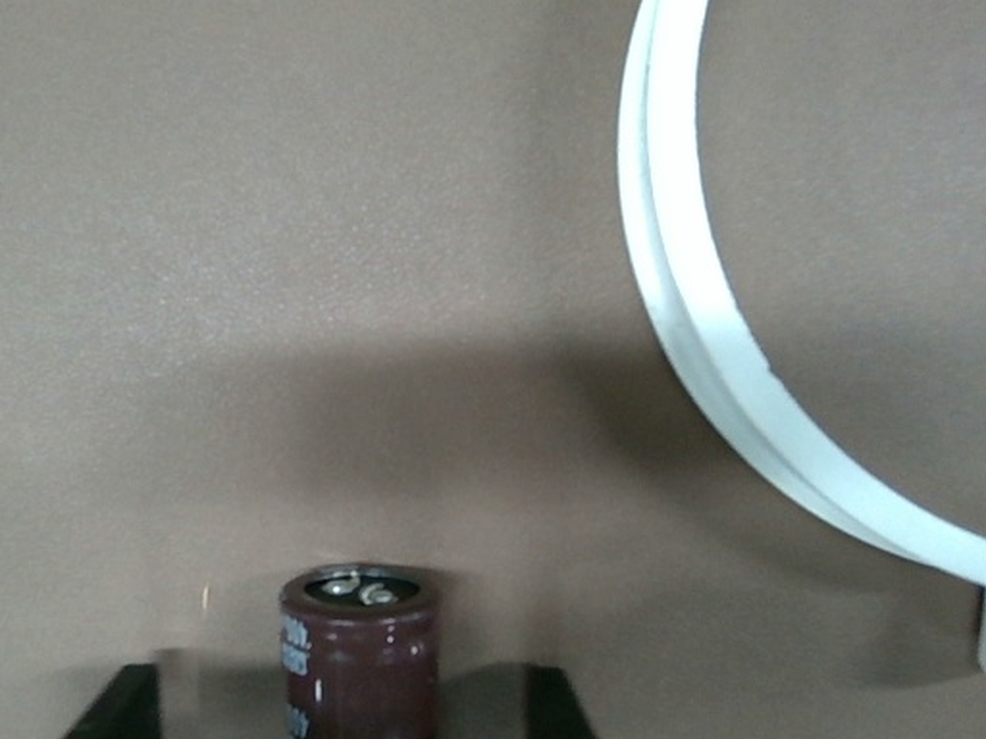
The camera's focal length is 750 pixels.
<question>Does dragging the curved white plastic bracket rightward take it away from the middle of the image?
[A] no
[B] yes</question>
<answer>[B] yes</answer>
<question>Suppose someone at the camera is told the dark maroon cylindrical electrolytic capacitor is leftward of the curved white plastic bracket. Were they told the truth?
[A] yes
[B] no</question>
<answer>[A] yes</answer>
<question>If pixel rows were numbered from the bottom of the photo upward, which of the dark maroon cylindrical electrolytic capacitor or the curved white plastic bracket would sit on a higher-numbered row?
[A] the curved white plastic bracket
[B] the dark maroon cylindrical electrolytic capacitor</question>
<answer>[A] the curved white plastic bracket</answer>
